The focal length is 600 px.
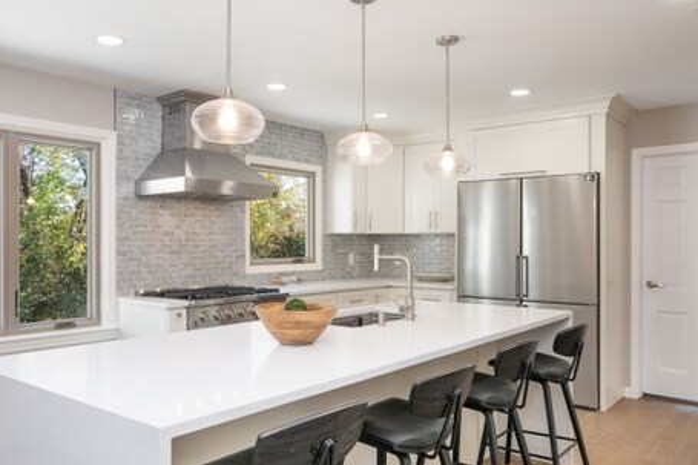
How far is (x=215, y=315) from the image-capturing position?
13.1 ft

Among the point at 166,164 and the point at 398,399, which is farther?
the point at 166,164

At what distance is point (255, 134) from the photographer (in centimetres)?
231

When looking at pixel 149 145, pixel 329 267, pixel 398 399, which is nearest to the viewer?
pixel 398 399

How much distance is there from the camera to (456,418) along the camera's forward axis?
2236mm

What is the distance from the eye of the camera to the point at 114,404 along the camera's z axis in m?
1.49

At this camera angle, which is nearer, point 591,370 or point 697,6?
point 697,6

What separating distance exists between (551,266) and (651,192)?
1.13 m

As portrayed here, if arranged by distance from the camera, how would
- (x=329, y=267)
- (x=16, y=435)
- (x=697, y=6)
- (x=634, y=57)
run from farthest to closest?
(x=329, y=267) > (x=634, y=57) > (x=697, y=6) > (x=16, y=435)

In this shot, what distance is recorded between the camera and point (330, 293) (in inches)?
201

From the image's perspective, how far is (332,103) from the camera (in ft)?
15.5

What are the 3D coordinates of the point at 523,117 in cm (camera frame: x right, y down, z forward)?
(143, -94, 502)

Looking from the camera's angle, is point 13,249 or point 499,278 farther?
point 499,278

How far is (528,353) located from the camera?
2.72 m

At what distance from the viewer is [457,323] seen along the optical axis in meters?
3.01

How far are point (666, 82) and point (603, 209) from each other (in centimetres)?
98

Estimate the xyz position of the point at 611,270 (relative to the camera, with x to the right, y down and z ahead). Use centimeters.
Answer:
(206, 30, 479)

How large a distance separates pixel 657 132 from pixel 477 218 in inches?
62.4

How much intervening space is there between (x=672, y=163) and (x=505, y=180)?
133cm

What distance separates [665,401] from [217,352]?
13.9 ft

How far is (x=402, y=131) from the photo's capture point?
5.96m

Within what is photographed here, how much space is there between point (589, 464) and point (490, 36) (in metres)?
2.48

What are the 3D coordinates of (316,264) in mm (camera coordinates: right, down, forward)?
(-316, 316, 5849)
